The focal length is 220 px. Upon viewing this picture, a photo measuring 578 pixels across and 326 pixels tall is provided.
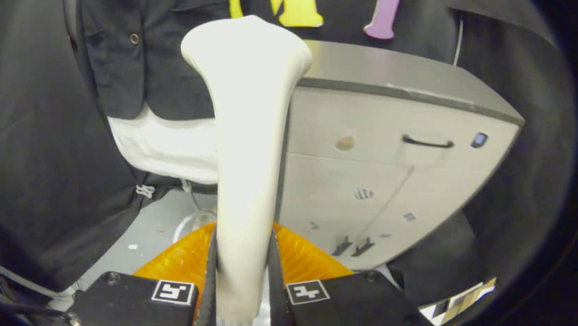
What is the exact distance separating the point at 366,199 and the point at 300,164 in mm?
193

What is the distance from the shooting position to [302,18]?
0.610m

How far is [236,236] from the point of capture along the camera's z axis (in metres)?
0.114

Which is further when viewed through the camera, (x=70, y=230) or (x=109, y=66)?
(x=70, y=230)

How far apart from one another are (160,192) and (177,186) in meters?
0.139

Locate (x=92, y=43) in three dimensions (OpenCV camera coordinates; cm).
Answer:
(-39.7, -27.5, 25.6)

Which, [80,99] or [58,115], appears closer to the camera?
[58,115]

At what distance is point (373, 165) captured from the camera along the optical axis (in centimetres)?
38.9

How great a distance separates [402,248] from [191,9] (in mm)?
1009

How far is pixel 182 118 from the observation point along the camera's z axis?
1.189 ft

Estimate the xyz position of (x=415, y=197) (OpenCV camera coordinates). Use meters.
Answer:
(0.307, 0.104, 0.468)

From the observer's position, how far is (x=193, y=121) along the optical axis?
37.2 cm

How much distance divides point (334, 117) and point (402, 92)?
0.114 m

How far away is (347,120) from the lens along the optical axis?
321 millimetres

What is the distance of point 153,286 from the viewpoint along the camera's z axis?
0.061 m

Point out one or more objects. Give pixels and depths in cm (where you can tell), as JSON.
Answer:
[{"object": "garment steamer", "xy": [243, 145]}, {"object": "grey cabinet", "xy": [393, 160], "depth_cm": 37.7}, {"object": "black jacket", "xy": [157, 14], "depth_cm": 23.7}, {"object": "white shirt", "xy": [163, 142], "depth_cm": 39.8}]

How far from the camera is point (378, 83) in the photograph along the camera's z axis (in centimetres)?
27.9

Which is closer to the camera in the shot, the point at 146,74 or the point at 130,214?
the point at 146,74
